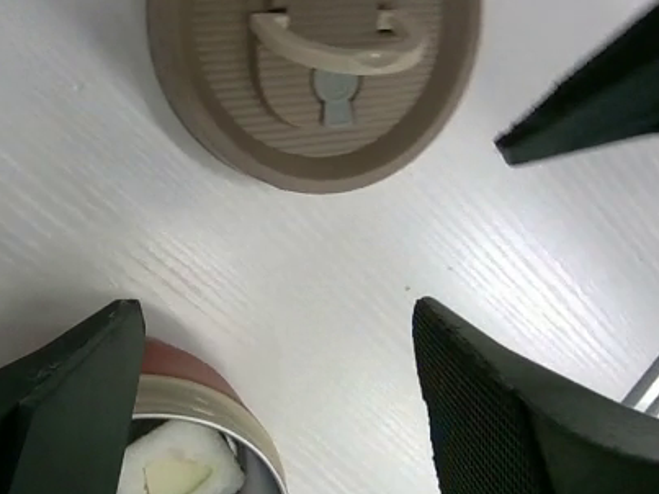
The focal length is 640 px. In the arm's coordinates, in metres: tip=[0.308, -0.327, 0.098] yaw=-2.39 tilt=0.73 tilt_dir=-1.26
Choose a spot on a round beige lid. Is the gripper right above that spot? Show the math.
Round beige lid: pixel (313, 56)
Where the gripper would land: (191, 239)
Offset right in the image ≈ 0.030 m
Offset up in the image ≈ 0.061 m
Image right, in the arm's axes = (cos(yaw), sin(yaw)) = (cos(-2.39), sin(-2.39)) = (-0.731, -0.683)
Image up, in the arm's axes = (-sin(yaw), cos(yaw)) = (0.683, -0.731)
Move = offset right × image right + offset up × image up = 0.030 × (-0.731, -0.683) + 0.061 × (0.683, -0.731) = (0.020, -0.065) m
Target = tip + move = (0.308, -0.327) + (0.020, -0.065) = (0.328, -0.392) m
Length of the move = √(0.020² + (-0.065)²) = 0.068 m
Lined up (within 0.02 m)? 0.068 ≥ 0.02, so no
